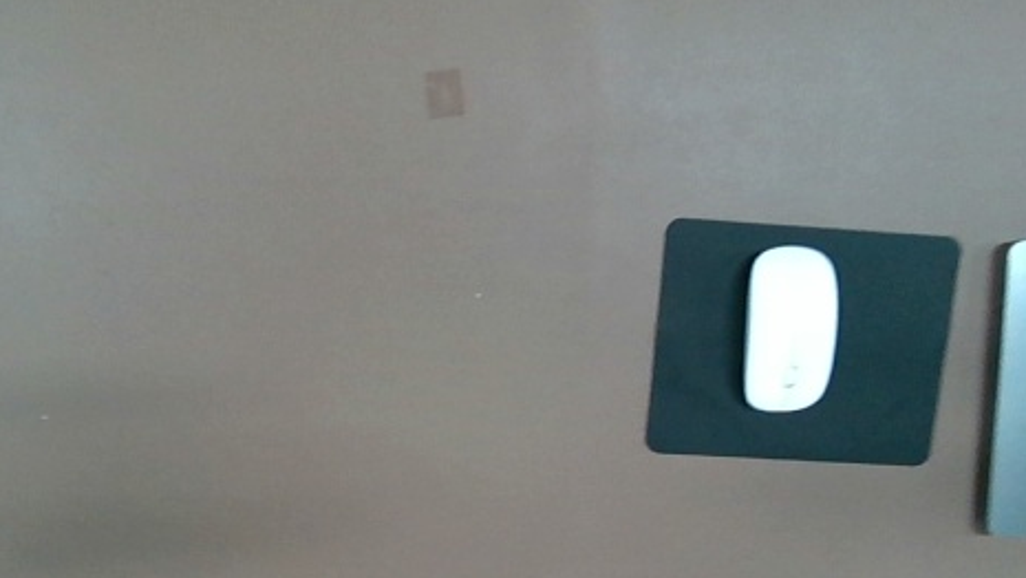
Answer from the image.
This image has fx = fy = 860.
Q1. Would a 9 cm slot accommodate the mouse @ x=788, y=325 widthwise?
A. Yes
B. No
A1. A

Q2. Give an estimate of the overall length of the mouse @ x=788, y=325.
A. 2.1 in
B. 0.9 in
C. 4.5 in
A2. C

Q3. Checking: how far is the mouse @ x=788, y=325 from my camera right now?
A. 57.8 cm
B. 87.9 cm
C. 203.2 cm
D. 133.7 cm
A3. A

